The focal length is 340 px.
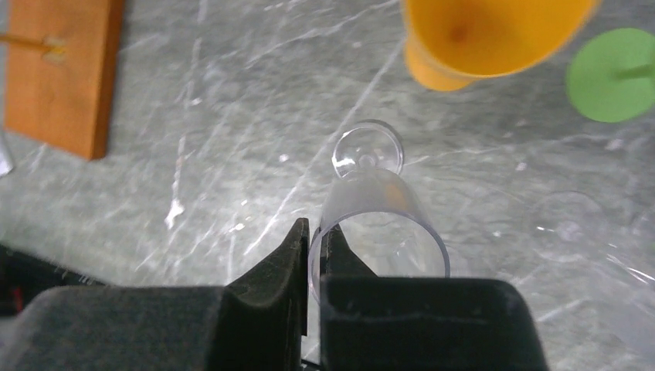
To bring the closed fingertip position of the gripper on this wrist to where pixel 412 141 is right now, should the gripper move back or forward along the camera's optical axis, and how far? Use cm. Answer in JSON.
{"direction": "forward", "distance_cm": 16.9}

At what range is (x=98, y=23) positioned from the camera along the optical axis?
0.335 m

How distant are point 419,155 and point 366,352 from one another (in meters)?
0.303

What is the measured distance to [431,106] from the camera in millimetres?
309

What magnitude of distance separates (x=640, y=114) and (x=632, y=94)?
0.72 inches

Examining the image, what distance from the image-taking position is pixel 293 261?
9.3 cm

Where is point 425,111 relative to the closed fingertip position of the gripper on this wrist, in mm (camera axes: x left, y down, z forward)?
(-91, -86, 161)

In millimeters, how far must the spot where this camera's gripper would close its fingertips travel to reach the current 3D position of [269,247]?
235

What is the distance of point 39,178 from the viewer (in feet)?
1.356

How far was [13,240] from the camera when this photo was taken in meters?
0.443

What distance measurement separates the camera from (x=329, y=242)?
0.110m

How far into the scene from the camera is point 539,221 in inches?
12.20

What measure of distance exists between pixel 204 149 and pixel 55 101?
0.172 metres

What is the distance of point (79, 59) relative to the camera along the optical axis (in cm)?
34.7

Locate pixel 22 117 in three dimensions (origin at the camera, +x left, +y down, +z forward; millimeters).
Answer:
(352, -75, 375)

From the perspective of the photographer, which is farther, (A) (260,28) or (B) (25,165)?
(B) (25,165)

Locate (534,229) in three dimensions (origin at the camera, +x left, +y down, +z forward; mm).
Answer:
(-189, 43, 312)

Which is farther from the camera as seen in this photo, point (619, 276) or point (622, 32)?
point (619, 276)

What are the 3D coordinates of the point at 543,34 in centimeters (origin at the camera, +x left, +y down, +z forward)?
(-9.5, -6.7, 15.0)

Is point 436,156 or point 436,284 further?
point 436,156

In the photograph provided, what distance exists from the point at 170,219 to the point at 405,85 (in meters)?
0.298

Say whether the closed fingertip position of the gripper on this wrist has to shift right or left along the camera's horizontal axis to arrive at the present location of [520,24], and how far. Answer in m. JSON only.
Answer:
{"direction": "right", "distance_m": 0.100}

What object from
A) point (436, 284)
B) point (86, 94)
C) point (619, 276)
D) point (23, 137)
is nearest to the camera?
point (436, 284)

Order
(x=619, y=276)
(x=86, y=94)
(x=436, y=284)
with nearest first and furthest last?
(x=436, y=284)
(x=619, y=276)
(x=86, y=94)

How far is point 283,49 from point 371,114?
10.7 centimetres

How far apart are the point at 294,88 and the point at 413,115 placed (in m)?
0.118

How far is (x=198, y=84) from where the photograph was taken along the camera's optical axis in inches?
13.72
